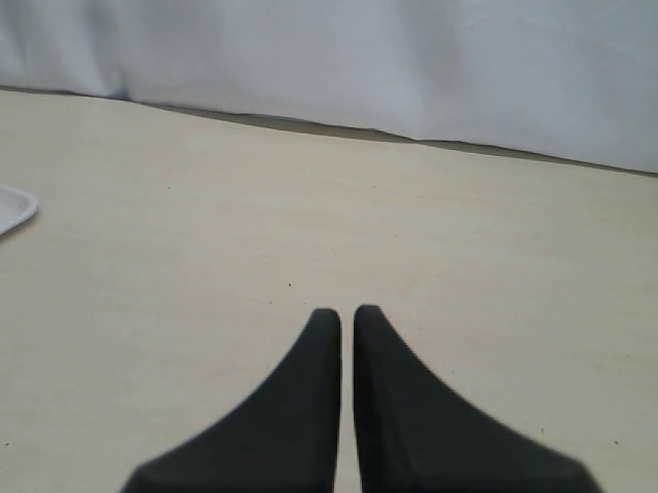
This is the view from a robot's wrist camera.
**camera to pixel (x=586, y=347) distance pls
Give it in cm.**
I'd say 39.1 cm.

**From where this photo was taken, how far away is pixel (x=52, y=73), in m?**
Its depth is about 0.699 m.

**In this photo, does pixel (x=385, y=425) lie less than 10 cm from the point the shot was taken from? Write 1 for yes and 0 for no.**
1

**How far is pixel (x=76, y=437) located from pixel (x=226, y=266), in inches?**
It comes to 6.8 in.

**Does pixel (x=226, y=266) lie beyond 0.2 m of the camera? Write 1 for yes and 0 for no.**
1

